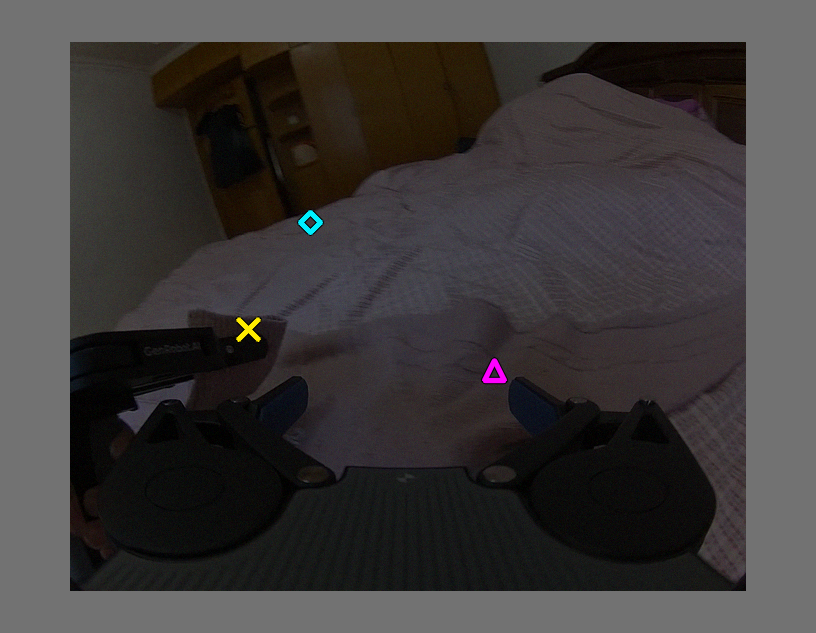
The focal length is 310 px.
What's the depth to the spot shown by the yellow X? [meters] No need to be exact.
0.2m
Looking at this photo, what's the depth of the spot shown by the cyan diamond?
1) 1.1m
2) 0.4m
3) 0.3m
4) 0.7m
1)
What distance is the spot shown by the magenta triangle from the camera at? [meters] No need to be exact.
0.2m
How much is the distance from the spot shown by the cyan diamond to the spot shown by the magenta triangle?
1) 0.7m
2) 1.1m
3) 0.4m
2)
